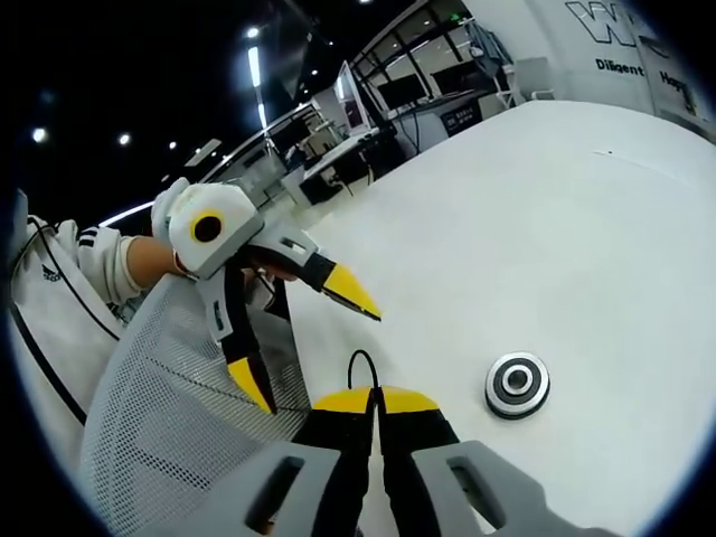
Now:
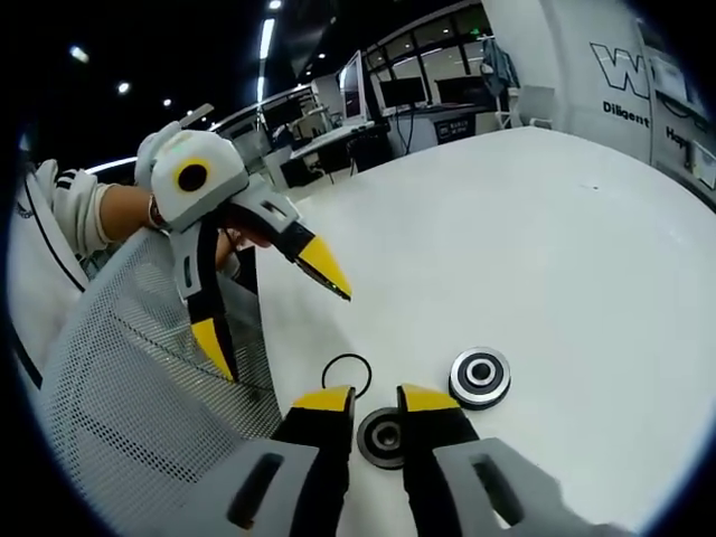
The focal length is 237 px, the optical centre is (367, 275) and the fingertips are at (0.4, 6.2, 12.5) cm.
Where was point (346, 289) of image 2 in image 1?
[374, 311]
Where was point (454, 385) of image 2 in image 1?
[491, 396]
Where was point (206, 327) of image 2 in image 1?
[241, 366]
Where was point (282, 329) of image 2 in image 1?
[318, 352]
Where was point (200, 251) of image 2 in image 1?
[228, 292]
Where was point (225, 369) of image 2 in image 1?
[259, 402]
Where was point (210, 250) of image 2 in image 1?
[238, 289]
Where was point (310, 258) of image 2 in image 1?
[335, 287]
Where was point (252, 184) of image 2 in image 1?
[267, 223]
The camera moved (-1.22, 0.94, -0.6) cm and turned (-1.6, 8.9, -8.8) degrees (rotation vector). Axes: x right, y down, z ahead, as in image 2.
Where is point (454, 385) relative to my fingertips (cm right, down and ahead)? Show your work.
Same point in image 1: (491, 396)
Lens distortion: too large to triangulate
Depth ≈ 13.4 cm
Right of the camera ≈ 5.7 cm
Down from the camera ≈ 7.1 cm
From the fingertips = (right, down, depth) - fingertips = (5.7, 7.1, 13.4) - (0.4, 6.2, 12.5) = (5.3, 0.9, 0.9) cm
If I closed now, would that point be between the fingertips? no
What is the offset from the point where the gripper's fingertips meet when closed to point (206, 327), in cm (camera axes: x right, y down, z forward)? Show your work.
Same point in image 1: (241, 366)
Lens distortion: too large to triangulate
Depth ≈ 13.6 cm
Right of the camera ≈ -11.3 cm
Down from the camera ≈ 3.7 cm
From the fingertips = (right, down, depth) - fingertips = (-11.3, 3.7, 13.6) - (0.4, 6.2, 12.5) = (-11.7, -2.5, 1.1) cm
If I closed now, would that point be between the fingertips? no
